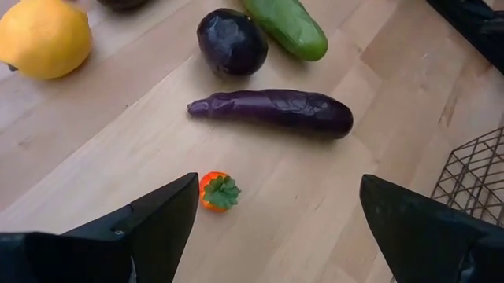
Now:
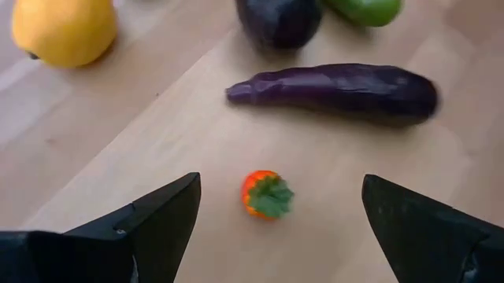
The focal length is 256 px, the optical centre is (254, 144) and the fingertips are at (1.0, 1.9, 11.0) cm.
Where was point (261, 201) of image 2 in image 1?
[214, 196]
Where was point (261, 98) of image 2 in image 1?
[216, 114]
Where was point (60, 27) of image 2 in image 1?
[43, 45]
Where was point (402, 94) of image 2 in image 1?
[324, 115]
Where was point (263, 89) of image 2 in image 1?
[218, 106]
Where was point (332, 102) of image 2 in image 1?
[273, 119]
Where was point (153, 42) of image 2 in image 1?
[125, 59]
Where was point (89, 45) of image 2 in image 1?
[67, 61]
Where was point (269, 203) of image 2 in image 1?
[221, 198]
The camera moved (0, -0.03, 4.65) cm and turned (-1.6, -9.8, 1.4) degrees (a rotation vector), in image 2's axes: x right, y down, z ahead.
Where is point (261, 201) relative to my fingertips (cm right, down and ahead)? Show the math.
In image 1: (214, 196)
Lens distortion: small, but the shift is too small to rely on once the turn is undone
Estimated depth ≈ 16.2 cm
Right of the camera = (x - centre x) × depth / focal length = (261 - 254) × 16.2 / 256 = 0.4 cm
Down from the camera = (y - centre y) × depth / focal length = (201 - 144) × 16.2 / 256 = 3.6 cm
Offset = (right, down, depth) - fingertips = (0.4, 3.6, 16.2) - (1.0, 1.9, 11.0) = (-0.6, 1.7, 5.2) cm
Would closing now pinch that exact spot? no
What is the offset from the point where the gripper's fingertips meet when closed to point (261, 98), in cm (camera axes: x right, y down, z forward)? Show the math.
In image 1: (216, 114)
Lens distortion: small
Corrected for the turn = (216, 114) rotated by (1.6, 9.8, -1.4) degrees = (259, 107)
Parallax in y = 107 - 98 = 9 px, too small to triangulate
Estimated depth ≈ 19.2 cm
Right of the camera = (x - centre x) × depth / focal length = (261 - 254) × 19.2 / 256 = 0.5 cm
Down from the camera = (y - centre y) × depth / focal length = (98 - 144) × 19.2 / 256 = -3.4 cm
Offset = (right, down, depth) - fingertips = (0.5, -3.4, 19.2) - (1.0, 1.9, 11.0) = (-0.5, -5.3, 8.2) cm
Would closing now pinch that exact spot? no
